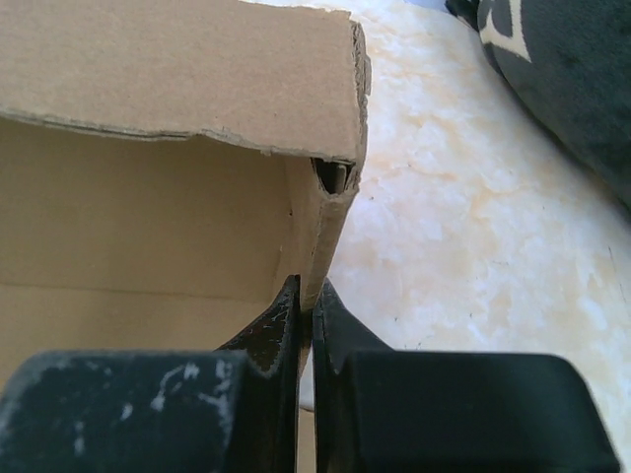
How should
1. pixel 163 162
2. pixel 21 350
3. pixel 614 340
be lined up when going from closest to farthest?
pixel 163 162 < pixel 21 350 < pixel 614 340

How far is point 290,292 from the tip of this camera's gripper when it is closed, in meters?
0.02

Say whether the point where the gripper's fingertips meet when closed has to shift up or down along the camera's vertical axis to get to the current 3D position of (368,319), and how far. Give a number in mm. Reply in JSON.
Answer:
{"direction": "down", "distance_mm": 32}

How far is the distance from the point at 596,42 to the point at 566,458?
0.29 m

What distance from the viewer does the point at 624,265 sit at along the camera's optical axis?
0.29m

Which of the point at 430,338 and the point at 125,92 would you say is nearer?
the point at 125,92

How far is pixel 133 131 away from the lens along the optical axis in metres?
0.08

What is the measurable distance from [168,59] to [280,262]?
13.1 centimetres

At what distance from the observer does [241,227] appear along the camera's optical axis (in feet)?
0.64

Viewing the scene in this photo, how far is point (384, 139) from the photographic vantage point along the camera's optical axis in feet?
1.03

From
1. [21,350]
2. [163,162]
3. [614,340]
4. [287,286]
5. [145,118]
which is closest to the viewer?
[145,118]

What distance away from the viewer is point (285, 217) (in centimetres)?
18.6

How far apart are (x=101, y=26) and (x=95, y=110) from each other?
30mm

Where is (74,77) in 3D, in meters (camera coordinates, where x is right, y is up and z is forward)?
(-0.054, 0.036, 0.085)

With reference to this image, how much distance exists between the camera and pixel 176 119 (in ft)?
0.26

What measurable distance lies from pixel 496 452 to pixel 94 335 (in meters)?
0.24

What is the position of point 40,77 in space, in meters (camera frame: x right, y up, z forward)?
(-0.061, 0.036, 0.084)

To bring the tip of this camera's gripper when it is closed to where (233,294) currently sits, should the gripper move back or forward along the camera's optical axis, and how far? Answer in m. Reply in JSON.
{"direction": "forward", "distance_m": 0.083}

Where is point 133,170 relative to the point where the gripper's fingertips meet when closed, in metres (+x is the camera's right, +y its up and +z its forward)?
(-0.081, 0.052, 0.030)

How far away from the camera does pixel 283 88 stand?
3.44 inches

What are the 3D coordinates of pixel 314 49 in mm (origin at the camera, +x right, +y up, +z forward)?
(0, 47, 96)

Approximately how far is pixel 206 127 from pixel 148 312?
183mm

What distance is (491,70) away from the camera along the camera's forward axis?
1.200 feet

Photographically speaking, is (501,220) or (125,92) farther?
(501,220)

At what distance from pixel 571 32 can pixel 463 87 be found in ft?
0.36

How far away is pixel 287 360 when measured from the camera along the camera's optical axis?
7.5cm

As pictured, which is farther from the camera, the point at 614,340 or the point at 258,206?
the point at 614,340
